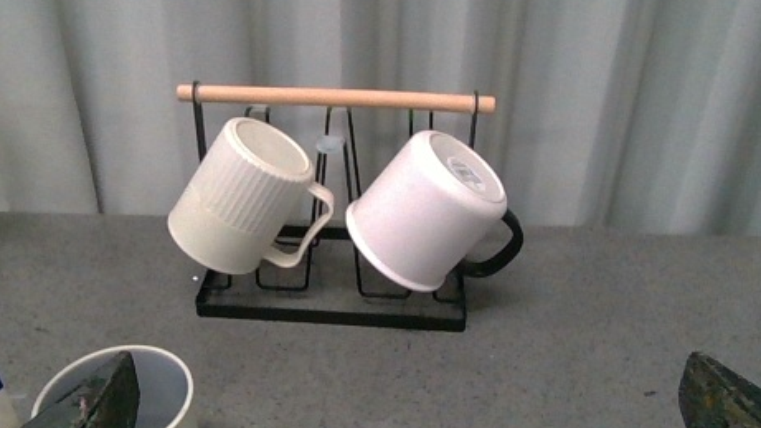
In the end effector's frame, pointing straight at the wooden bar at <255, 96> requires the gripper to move down.
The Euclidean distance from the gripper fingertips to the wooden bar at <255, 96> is 45 cm.
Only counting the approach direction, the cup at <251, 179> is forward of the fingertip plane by 34 cm.
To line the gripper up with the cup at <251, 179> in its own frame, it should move 7 cm left and 14 cm down.
